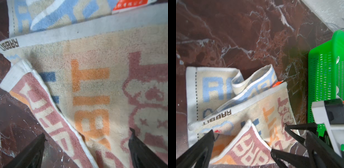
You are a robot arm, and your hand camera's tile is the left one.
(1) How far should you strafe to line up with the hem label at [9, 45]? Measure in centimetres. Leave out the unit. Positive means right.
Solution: -10.1
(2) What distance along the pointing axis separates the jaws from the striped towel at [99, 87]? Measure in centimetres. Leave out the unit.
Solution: 2.8
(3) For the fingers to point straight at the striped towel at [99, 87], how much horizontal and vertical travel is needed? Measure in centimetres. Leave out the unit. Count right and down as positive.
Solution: +1.7, -3.9
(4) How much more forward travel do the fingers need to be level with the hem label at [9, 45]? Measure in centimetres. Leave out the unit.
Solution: 7.6
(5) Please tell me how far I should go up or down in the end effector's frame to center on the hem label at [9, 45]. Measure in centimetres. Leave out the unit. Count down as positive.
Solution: -7.4
